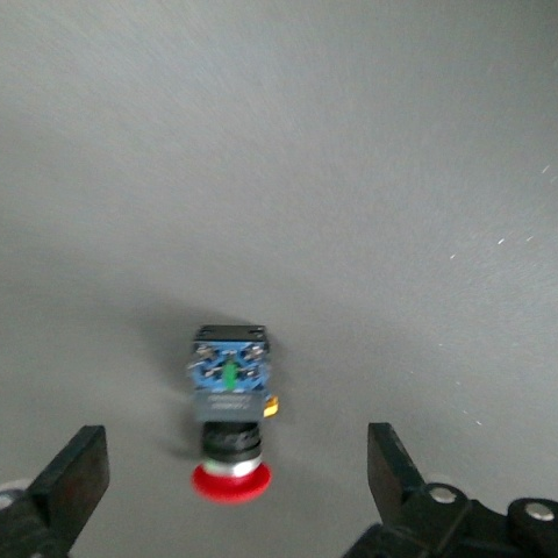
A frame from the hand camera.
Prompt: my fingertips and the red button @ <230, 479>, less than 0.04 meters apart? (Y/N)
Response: N.

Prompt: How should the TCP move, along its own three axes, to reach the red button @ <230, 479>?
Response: Left by 0.007 meters, down by 0.035 meters and forward by 0.046 meters.

